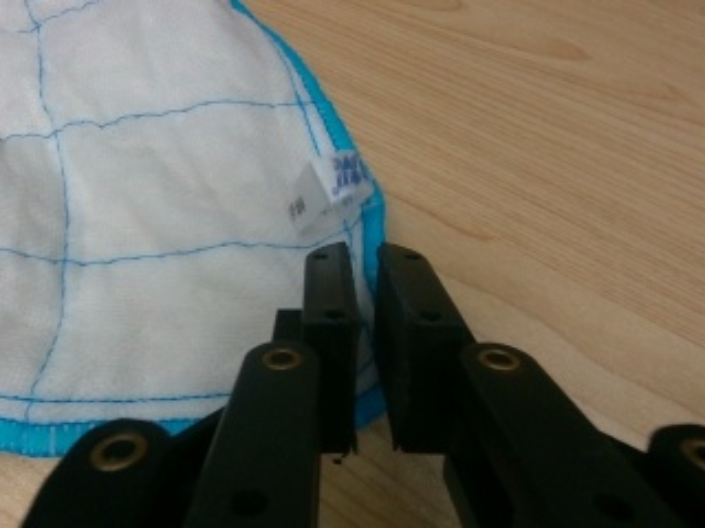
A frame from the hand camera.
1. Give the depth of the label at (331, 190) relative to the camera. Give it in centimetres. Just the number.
10.7
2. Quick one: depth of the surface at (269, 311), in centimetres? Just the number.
10.3
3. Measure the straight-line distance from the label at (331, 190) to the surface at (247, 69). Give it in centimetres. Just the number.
6.7
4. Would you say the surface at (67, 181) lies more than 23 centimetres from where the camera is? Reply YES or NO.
NO
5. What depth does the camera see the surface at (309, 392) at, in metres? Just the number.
0.064
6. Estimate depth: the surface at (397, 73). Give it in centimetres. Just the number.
16.7
